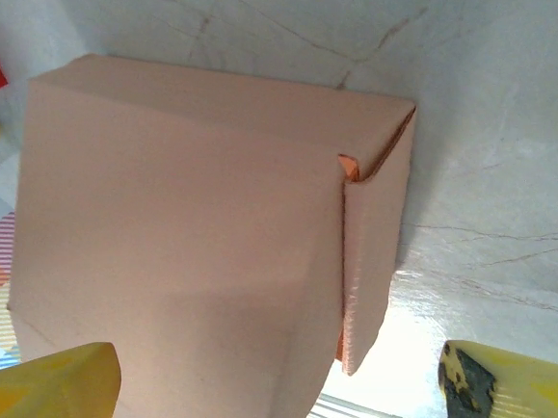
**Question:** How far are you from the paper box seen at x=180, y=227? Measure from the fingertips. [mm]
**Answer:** The paper box seen at x=180, y=227 lies roughly 50 mm from the fingertips.

